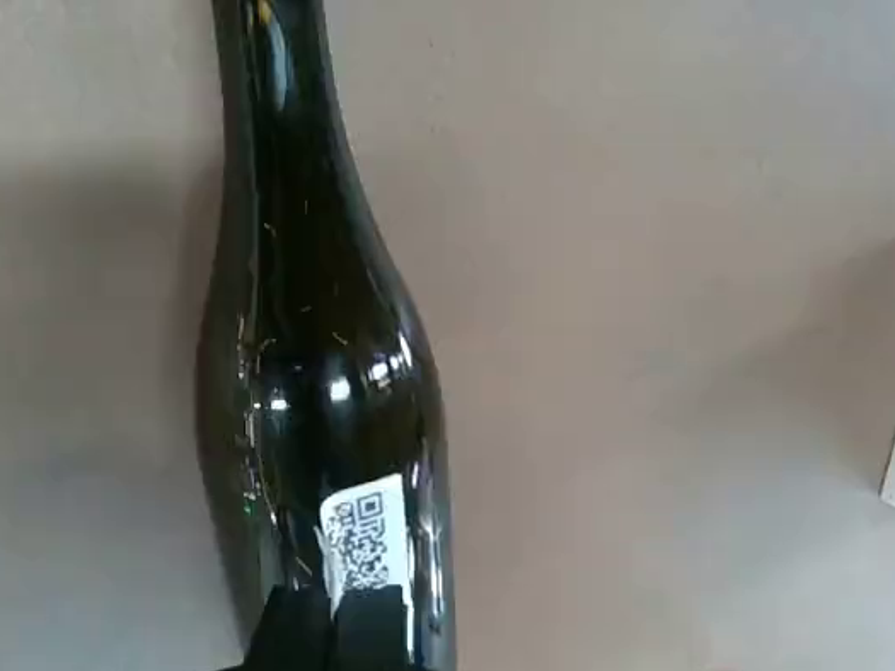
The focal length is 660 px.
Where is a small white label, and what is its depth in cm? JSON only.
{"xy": [363, 539], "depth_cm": 20.2}
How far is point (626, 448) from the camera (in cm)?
34.6
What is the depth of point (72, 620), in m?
0.272
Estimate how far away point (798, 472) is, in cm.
40.8
